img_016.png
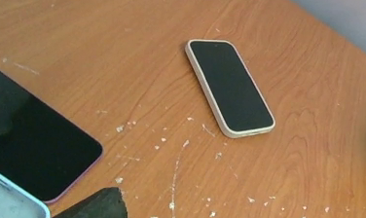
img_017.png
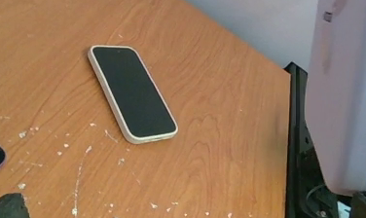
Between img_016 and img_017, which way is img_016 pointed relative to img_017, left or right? left
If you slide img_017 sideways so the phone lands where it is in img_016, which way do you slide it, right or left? right
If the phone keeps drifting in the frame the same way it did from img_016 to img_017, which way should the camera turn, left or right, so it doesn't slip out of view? left
